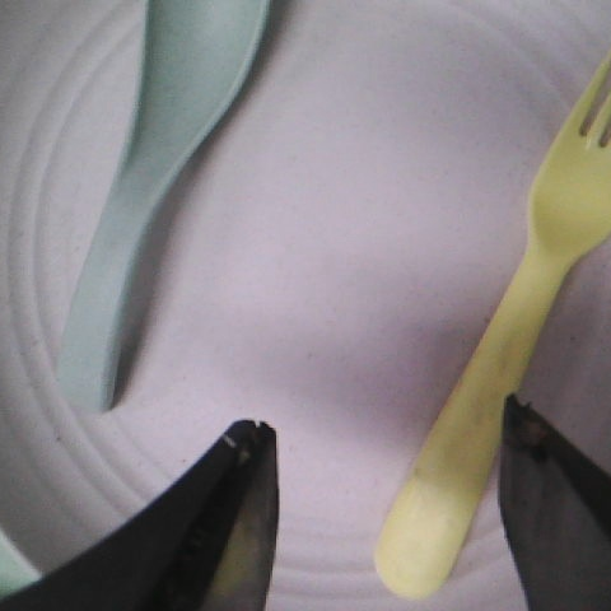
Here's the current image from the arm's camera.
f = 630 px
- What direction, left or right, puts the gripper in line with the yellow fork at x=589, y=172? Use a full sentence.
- To line up with the yellow fork at x=589, y=172, the gripper must shift right.
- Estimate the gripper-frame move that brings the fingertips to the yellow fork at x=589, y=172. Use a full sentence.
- Move the gripper 5.4 cm right, 4.1 cm up and 7.1 cm forward.
